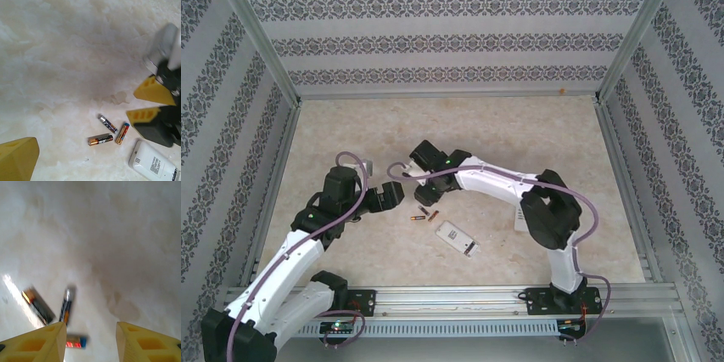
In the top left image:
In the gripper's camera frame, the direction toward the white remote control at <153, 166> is down.
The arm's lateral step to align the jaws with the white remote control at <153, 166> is 3 inches right.
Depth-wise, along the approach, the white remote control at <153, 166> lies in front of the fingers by 5 inches.
